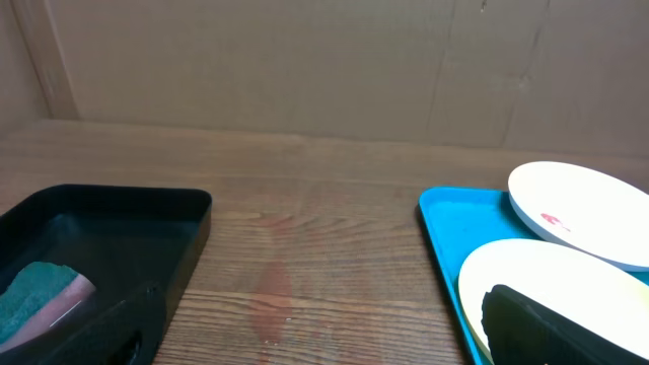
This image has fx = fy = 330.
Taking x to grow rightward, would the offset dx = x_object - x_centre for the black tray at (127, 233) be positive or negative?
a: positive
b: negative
b
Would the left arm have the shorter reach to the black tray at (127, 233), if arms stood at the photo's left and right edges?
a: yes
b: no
a
